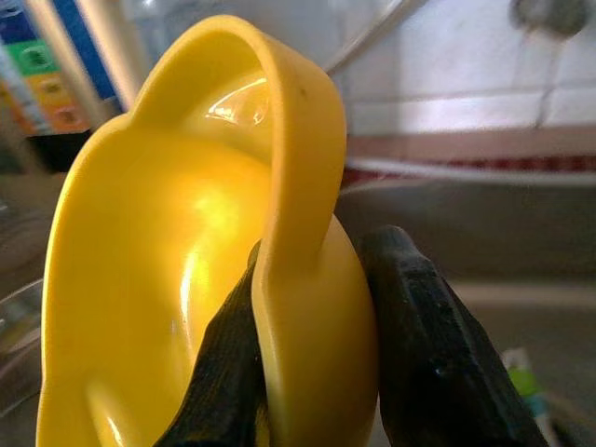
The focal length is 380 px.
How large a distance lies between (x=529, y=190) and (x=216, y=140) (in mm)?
297

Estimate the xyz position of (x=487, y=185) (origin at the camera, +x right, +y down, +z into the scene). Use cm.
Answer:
(16.6, -2.8, 32.7)

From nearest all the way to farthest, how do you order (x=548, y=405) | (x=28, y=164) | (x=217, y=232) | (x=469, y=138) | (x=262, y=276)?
(x=262, y=276) → (x=217, y=232) → (x=28, y=164) → (x=548, y=405) → (x=469, y=138)

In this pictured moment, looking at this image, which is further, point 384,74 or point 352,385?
point 384,74

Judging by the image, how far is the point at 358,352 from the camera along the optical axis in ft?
0.213

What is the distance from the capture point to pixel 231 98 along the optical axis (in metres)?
0.110

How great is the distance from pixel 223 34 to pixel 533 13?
348 mm

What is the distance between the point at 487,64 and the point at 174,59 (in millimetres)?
341

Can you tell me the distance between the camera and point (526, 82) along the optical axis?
13.70 inches

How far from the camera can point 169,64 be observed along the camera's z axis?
9.8 cm

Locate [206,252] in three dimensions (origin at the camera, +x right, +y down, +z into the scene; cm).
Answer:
(-3.8, 1.4, 15.7)

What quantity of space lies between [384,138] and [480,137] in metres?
0.093

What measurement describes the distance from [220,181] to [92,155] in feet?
0.152

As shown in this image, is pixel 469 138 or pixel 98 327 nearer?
pixel 98 327

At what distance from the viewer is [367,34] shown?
13.81 inches

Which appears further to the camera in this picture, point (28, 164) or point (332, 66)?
point (332, 66)

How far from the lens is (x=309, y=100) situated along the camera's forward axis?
0.061 meters

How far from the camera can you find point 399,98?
0.382m

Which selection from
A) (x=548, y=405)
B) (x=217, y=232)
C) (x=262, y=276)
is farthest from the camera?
(x=548, y=405)

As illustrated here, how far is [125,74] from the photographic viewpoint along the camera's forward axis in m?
0.226

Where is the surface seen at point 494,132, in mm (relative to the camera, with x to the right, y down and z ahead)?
(193, -84, 368)

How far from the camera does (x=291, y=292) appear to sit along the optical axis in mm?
59

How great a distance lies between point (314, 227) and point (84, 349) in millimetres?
148
